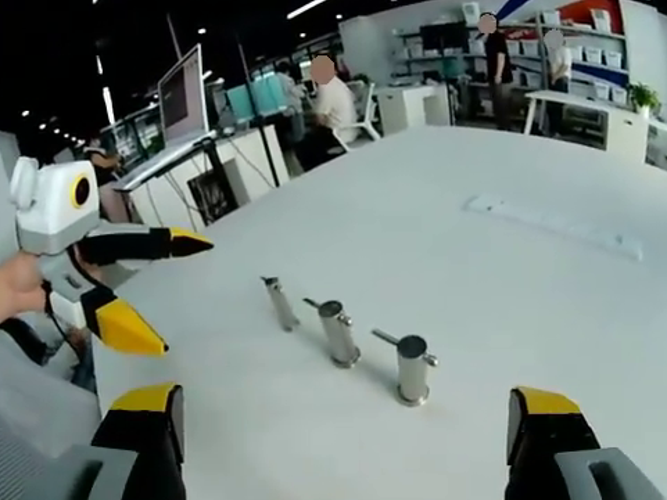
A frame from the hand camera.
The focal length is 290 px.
In camera coordinates, the point at (402, 97) has a depth of 2.93 metres.
Between the point at (445, 328) and the point at (441, 370), the object deeper in the scene is the point at (445, 328).
The segment joining the point at (362, 140) and the point at (445, 328) has a length of 2.56 metres.
In camera coordinates, the point at (362, 140) has a depth of 2.56 metres.
